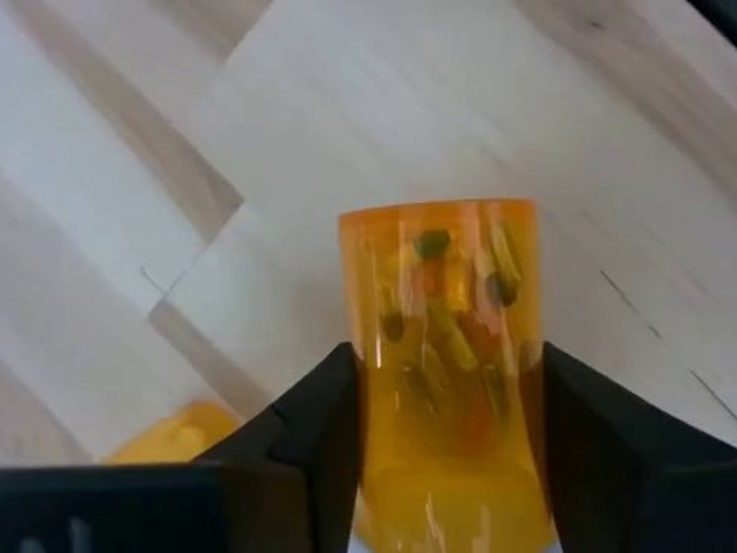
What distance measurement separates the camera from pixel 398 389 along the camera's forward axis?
3.54 inches

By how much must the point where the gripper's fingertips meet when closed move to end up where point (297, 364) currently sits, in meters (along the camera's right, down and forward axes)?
(-0.034, 0.002, 0.019)

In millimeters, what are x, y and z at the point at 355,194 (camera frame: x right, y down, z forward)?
(-3, -19, 119)

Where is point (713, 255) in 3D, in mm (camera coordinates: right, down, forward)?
(75, -5, 103)

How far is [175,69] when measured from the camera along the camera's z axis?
0.124 metres

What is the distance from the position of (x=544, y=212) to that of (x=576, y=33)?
3.8cm

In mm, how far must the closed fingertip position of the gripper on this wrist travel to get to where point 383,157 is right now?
50

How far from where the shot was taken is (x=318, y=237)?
0.122 m

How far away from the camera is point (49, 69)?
0.132 meters

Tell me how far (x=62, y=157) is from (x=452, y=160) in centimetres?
10.2

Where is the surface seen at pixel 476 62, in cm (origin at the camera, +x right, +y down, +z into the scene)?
(2.4, -4.7, 10.9)

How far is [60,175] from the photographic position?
0.135 metres

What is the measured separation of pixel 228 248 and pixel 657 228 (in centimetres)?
10.1

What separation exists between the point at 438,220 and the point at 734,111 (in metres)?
0.068

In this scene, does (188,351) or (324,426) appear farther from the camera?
(188,351)

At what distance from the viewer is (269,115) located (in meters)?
0.121

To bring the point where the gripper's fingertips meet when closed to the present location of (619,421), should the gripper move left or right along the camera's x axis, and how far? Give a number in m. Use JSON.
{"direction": "right", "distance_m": 0.020}

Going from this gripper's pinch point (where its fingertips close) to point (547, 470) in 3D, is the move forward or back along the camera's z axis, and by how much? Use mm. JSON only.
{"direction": "back", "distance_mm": 19}

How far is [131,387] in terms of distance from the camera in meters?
0.139

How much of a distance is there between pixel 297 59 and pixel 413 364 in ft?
0.251

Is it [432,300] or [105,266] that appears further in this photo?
[105,266]

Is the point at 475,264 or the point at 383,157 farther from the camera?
the point at 383,157

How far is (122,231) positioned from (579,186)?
0.115m

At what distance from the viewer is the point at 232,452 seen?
6.2cm

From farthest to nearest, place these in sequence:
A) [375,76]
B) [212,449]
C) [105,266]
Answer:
[105,266]
[375,76]
[212,449]

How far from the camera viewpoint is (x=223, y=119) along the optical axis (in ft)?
0.405

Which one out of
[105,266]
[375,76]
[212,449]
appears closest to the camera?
[212,449]
